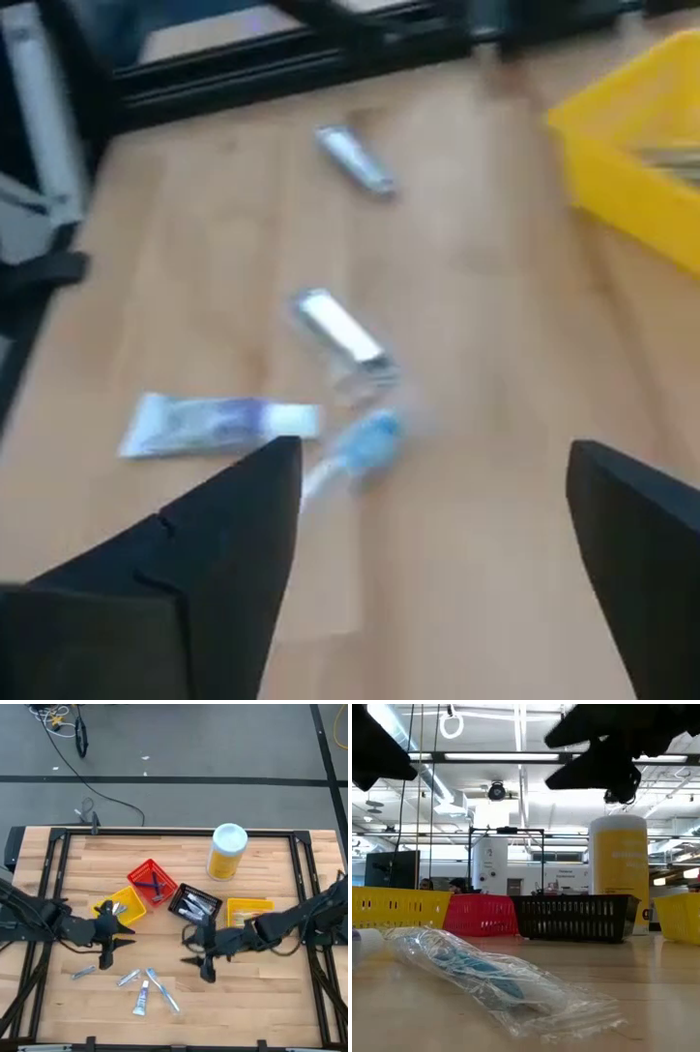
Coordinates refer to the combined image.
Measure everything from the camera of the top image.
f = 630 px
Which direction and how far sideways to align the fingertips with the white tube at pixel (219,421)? Left 9.0 cm
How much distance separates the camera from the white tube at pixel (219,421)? About 29.2 cm
